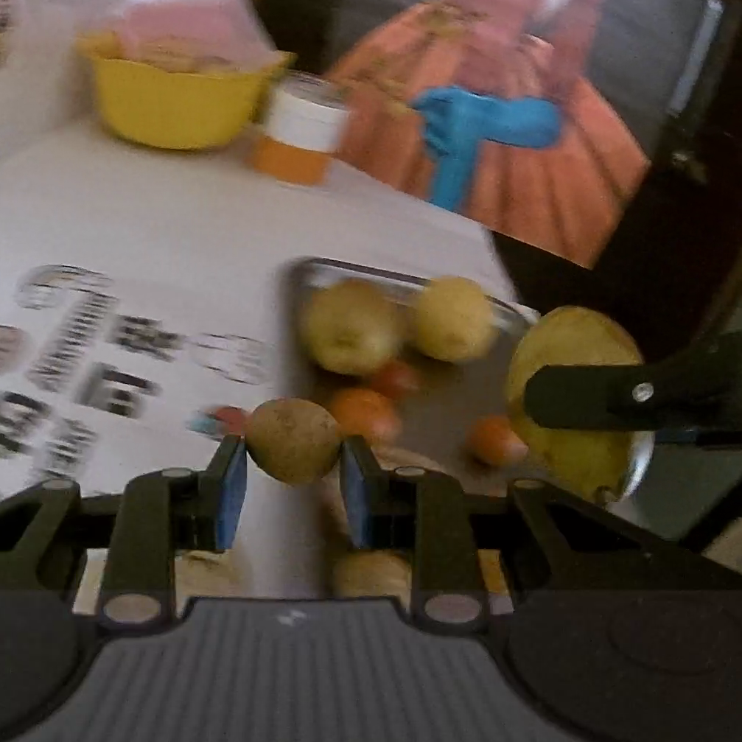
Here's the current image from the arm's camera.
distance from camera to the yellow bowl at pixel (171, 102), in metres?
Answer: 0.463 metres
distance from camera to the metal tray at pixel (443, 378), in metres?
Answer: 0.347 metres
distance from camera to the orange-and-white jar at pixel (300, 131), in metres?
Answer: 0.507 metres
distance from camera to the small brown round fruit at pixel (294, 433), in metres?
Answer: 0.148 metres
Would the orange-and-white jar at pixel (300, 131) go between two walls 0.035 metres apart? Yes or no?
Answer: No
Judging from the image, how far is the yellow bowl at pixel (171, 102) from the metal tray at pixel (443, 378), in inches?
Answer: 13.2 inches
